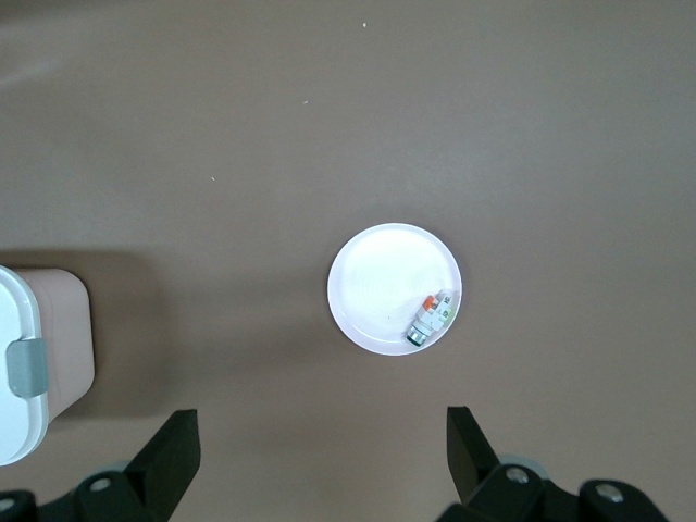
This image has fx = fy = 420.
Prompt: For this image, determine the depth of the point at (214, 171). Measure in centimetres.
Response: roughly 59.0 cm

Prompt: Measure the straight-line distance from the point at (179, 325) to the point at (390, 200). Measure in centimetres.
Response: roughly 35.6 cm

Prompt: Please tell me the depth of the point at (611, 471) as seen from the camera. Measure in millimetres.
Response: roughly 612 mm

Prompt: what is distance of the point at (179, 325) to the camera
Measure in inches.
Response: roughly 24.2 in

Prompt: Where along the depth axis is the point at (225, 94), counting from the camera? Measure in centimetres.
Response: roughly 57.8 cm

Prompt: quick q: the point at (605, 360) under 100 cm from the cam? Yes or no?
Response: yes

